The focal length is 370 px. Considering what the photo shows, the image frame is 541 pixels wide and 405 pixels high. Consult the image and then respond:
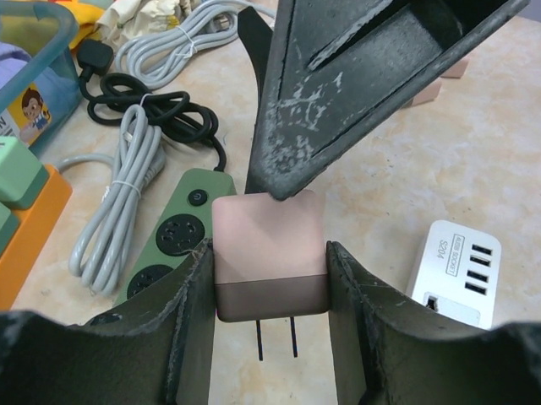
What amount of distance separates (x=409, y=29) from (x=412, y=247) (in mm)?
218

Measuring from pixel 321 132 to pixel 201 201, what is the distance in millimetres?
207

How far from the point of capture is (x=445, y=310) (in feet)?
0.738

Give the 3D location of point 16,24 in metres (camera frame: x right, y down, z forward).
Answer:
(-0.295, -0.207, 0.421)

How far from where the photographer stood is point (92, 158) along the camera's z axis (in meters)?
0.364

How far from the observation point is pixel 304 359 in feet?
0.797

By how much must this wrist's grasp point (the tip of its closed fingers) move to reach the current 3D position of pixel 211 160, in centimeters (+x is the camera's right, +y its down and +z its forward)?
(-5.8, -6.0, 20.7)

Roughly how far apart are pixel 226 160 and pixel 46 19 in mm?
266

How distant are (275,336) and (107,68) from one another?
37.0 cm

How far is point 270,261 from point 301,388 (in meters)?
0.146

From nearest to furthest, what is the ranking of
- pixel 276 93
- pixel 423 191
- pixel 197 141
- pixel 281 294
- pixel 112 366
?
1. pixel 112 366
2. pixel 276 93
3. pixel 281 294
4. pixel 423 191
5. pixel 197 141

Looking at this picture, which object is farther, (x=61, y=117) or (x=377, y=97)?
(x=61, y=117)

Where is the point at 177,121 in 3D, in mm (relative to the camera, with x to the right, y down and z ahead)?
(-88, -76, 344)

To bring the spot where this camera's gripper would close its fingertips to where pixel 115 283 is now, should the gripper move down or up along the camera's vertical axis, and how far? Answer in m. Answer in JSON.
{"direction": "down", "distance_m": 0.038}

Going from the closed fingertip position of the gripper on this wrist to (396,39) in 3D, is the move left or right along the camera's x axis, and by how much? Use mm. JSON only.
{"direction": "right", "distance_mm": 33}

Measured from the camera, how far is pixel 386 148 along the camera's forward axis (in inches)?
13.83

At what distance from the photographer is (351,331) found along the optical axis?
3.70 inches

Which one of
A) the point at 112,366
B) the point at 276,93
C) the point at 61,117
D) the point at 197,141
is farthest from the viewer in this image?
the point at 61,117

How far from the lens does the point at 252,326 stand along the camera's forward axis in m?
0.258

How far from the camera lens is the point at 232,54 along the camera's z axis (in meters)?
0.465

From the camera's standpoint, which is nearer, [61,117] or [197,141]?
[197,141]

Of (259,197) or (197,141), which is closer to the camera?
(259,197)

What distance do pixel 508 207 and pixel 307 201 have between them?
0.825 feet

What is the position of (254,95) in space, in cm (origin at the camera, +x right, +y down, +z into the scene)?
(-1.9, -12.1, 41.3)

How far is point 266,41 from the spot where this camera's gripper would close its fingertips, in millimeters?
119

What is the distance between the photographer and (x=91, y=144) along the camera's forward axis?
15.06 inches

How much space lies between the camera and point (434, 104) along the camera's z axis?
1.263 ft
